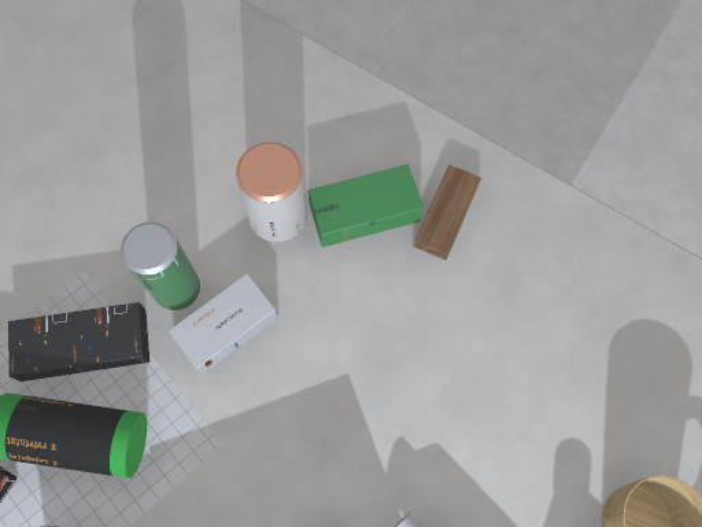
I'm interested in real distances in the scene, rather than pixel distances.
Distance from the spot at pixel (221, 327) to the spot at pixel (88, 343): 138 millimeters
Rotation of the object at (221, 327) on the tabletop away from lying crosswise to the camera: 39°
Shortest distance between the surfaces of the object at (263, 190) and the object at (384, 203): 5 millimeters
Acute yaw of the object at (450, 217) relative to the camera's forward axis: 22°
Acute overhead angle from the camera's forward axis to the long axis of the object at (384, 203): 72°
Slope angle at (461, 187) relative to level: 0°
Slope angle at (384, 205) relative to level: 0°
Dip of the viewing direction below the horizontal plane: 71°
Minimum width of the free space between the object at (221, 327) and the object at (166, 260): 18 millimeters
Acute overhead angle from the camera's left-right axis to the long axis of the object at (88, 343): 9°
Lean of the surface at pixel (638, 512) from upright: 90°
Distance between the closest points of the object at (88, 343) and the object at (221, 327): 28 millimeters
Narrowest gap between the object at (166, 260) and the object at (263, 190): 79 millimeters
